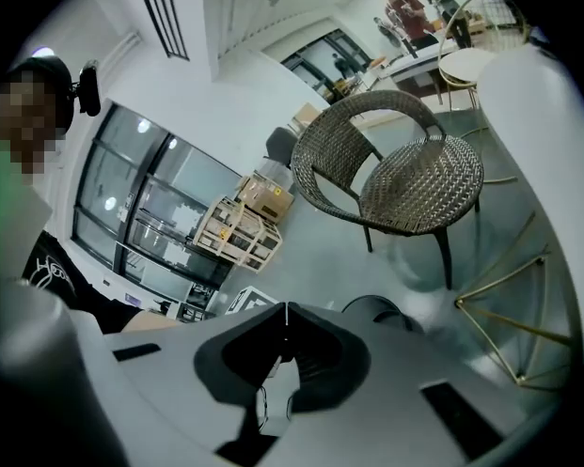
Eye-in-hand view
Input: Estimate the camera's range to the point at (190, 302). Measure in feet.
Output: approx. 9.5 feet
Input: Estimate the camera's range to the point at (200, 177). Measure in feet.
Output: approx. 7.6 feet
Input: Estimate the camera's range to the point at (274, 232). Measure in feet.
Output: approx. 5.9 feet
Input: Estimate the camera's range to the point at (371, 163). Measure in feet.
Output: approx. 3.5 feet
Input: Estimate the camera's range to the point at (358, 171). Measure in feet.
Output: approx. 3.9 feet
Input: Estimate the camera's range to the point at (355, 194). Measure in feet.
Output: approx. 1.7 feet
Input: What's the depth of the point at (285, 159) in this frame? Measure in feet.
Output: approx. 5.7 feet
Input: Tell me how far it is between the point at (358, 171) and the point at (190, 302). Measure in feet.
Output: approx. 13.9 feet
